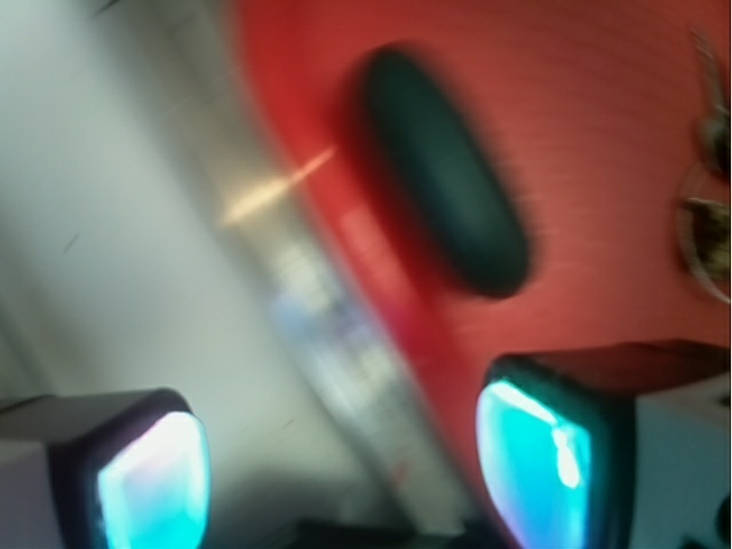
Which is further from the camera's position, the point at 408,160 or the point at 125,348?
the point at 125,348

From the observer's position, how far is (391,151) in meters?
0.089

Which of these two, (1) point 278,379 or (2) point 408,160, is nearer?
(2) point 408,160

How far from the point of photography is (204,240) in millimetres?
113

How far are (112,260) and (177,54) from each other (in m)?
0.065

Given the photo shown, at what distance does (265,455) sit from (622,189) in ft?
0.461

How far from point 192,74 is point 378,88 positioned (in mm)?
59

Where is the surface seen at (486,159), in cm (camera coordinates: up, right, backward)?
(2.8, 3.3, -8.8)

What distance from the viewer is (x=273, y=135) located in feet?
0.305

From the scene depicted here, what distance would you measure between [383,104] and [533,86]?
0.056m

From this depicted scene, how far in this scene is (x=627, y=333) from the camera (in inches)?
4.54

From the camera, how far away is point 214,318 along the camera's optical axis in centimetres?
11.4

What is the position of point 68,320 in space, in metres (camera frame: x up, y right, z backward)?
(-0.013, -0.087, -0.112)

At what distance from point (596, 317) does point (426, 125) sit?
0.081 meters

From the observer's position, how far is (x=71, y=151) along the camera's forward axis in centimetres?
10.9

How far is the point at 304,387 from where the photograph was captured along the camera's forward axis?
4.60 inches

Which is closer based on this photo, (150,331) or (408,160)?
(408,160)

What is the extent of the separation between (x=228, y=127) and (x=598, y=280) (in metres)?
0.122

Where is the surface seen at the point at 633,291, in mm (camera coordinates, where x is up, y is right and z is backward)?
(-4, 91, -114)

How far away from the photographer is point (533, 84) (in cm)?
11.0

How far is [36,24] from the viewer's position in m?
0.105
